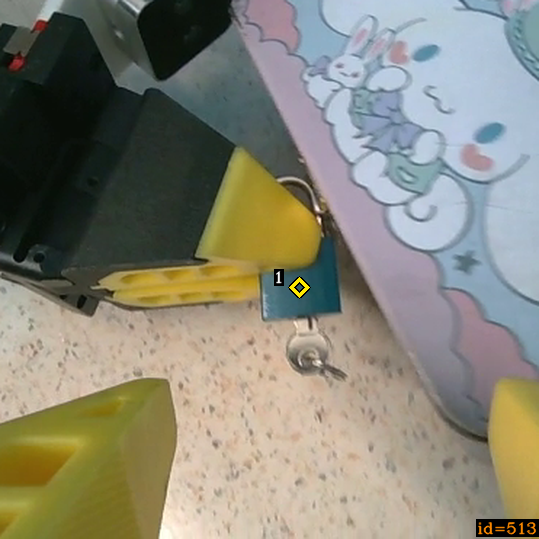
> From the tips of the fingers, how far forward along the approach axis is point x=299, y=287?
Around 0.08 meters
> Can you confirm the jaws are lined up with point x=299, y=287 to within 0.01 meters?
Nope
